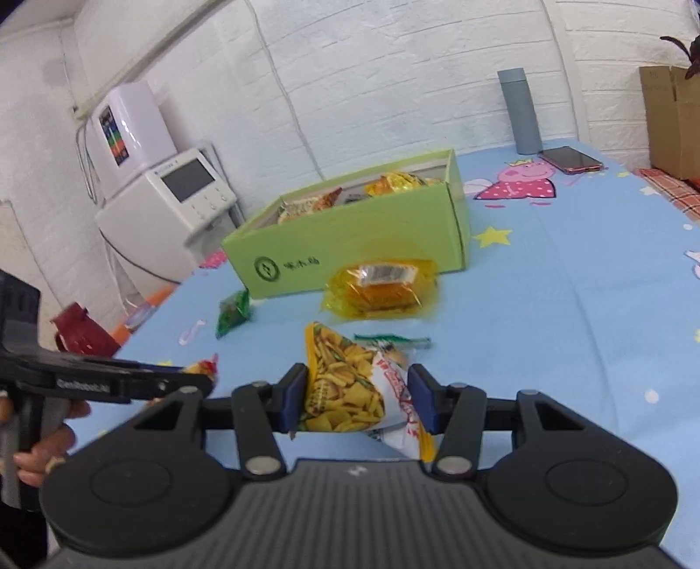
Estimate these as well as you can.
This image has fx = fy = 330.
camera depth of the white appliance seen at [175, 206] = 28.4 inches
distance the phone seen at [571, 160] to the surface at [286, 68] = 26.9 inches
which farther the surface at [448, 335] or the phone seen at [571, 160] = The phone seen at [571, 160]
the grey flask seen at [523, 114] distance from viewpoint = 20.7 inches
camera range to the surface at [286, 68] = 26.3 inches
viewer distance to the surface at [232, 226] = 37.8 inches
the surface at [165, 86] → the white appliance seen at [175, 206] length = 18.0 inches
